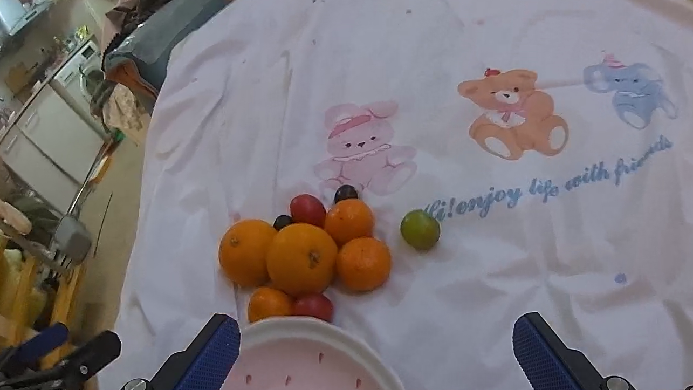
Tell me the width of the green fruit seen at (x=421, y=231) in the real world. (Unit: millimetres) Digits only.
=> 33
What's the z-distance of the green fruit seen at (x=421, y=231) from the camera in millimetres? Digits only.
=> 264
